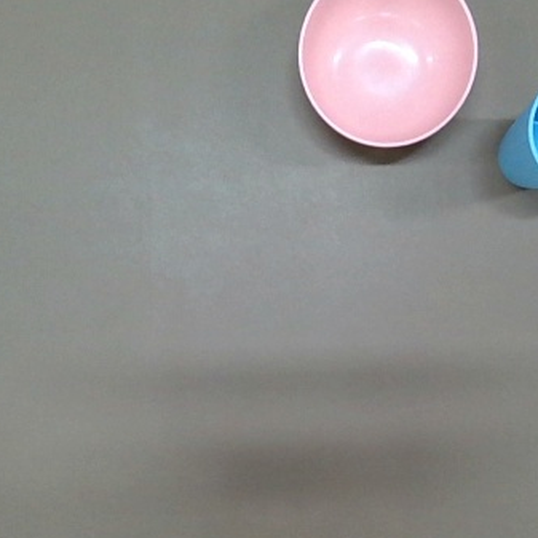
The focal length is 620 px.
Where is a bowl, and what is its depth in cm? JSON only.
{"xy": [387, 37], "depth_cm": 49.2}
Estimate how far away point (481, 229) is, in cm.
53.1
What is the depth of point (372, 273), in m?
0.537
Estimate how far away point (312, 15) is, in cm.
46.1
